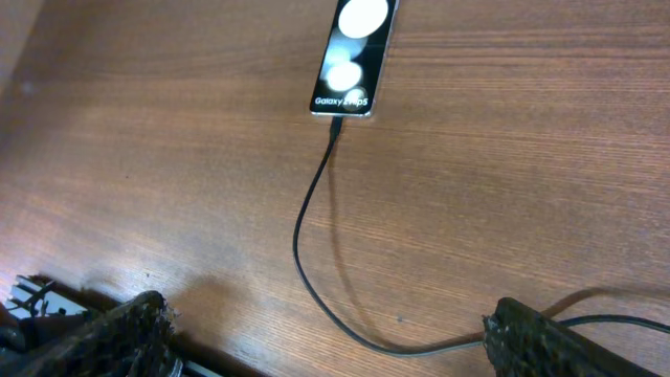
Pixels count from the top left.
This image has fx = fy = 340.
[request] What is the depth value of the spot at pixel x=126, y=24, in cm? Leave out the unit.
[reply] 58.7
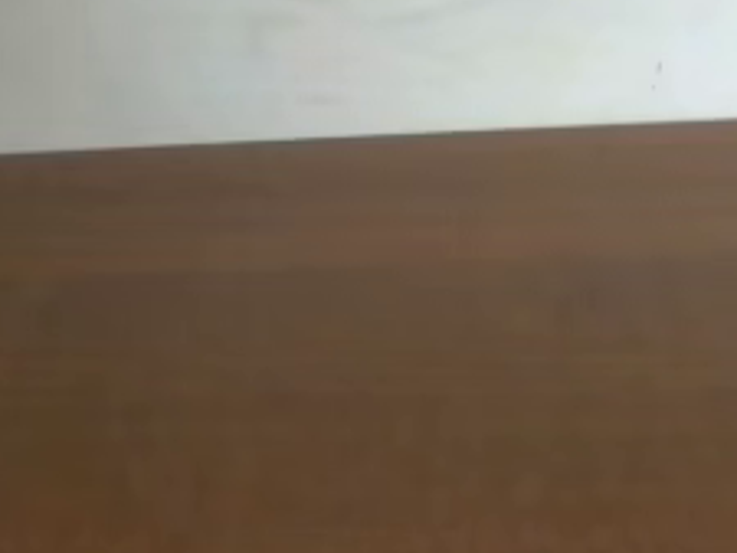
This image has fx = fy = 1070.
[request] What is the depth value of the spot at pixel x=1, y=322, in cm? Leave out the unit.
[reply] 47.9
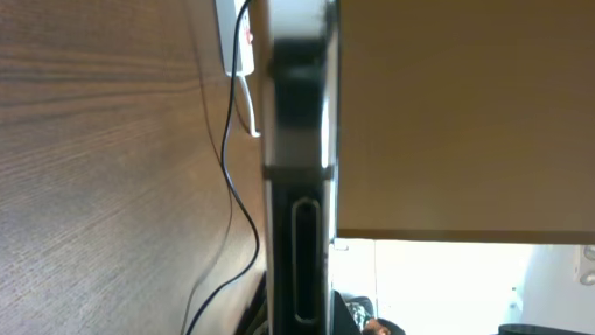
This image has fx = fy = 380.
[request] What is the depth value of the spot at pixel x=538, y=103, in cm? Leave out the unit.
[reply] 79.3
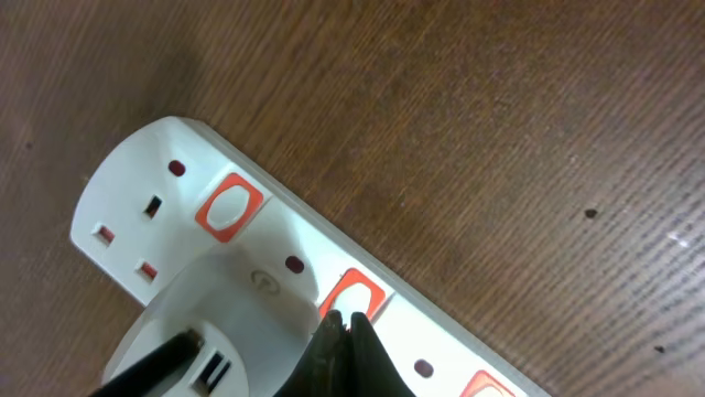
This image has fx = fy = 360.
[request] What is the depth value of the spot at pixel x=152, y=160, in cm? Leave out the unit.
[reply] 13.4
